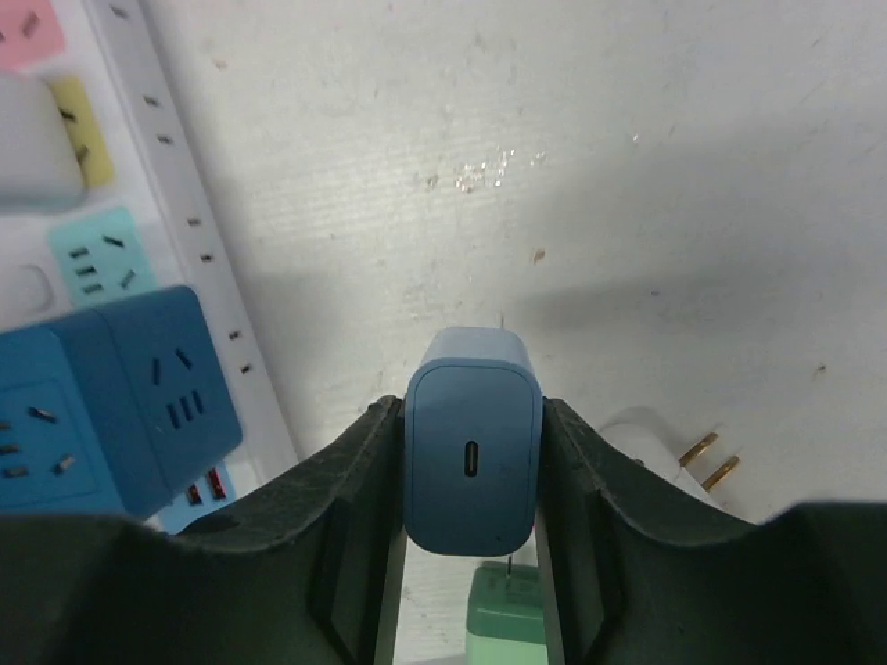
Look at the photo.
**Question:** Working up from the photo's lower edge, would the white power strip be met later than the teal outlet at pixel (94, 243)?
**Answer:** yes

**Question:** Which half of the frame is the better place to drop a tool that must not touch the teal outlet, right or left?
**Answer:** right

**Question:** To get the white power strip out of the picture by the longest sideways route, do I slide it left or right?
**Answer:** right

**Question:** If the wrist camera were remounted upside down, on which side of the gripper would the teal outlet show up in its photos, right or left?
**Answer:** right

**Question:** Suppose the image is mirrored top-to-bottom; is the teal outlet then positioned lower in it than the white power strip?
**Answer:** no

